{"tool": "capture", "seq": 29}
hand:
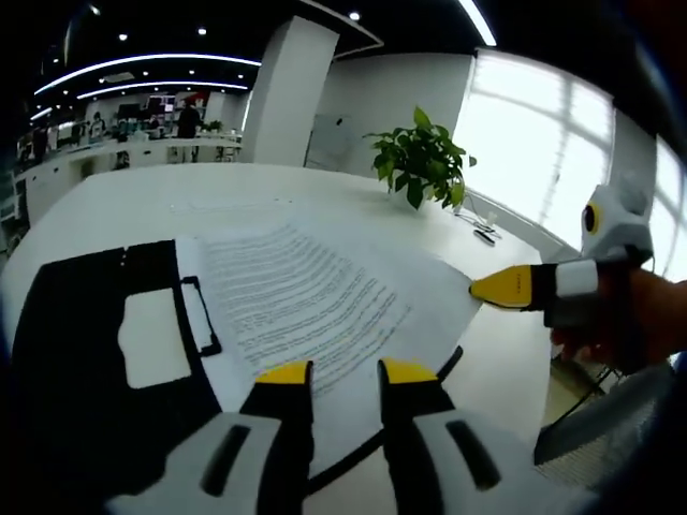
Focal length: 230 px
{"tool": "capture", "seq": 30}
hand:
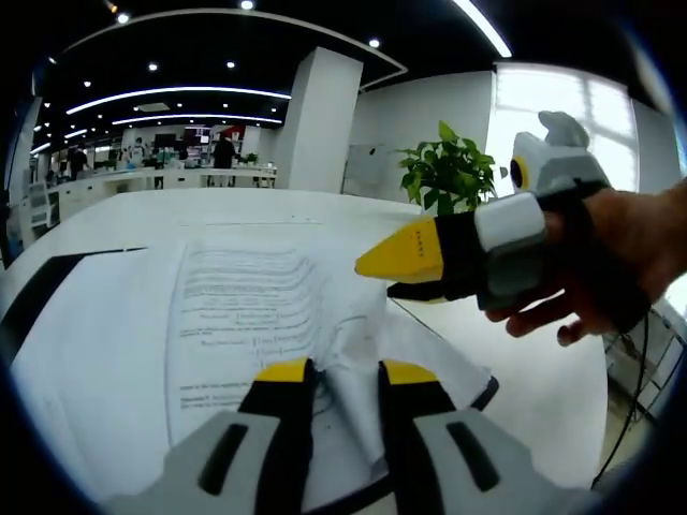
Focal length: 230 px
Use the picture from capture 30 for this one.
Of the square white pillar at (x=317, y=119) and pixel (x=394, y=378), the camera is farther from the square white pillar at (x=317, y=119).
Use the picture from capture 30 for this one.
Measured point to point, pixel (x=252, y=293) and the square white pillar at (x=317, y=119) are 2.83 meters apart.
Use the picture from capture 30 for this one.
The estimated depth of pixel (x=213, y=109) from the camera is 4.56 meters.
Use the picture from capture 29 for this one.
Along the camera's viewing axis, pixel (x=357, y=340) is 0.18 meters out.
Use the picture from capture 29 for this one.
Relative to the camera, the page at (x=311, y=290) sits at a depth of 0.23 meters.
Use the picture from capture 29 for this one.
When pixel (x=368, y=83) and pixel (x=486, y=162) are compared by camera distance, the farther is pixel (x=368, y=83).
